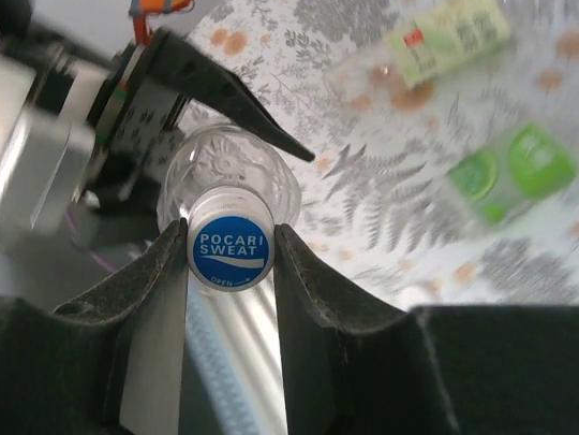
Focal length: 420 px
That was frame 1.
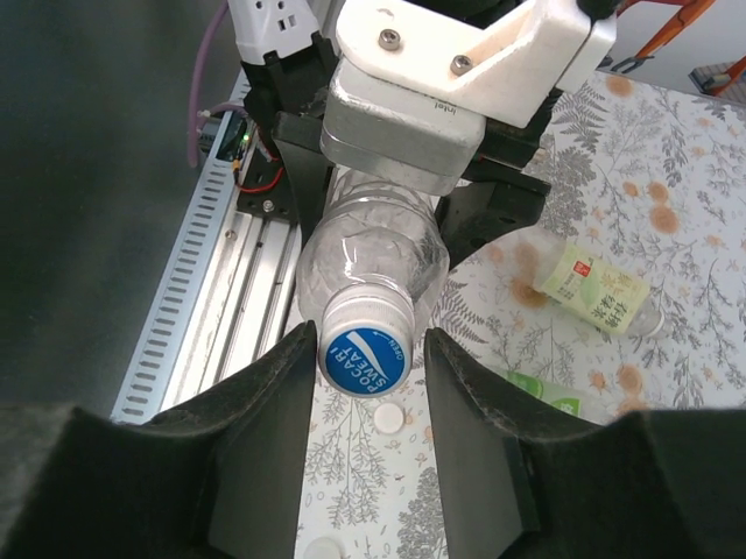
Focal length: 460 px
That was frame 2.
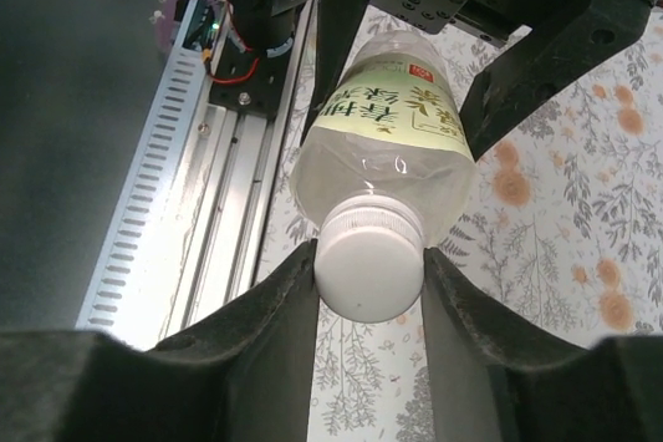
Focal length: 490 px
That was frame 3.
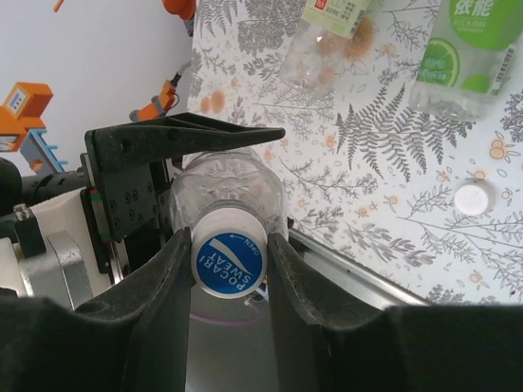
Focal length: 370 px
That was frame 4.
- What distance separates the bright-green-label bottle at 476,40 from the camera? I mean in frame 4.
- ~28.2 cm.
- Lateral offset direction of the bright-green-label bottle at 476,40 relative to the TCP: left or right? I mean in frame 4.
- Right.
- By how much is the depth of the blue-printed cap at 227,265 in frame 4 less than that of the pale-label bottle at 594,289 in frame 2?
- 33.5 cm.
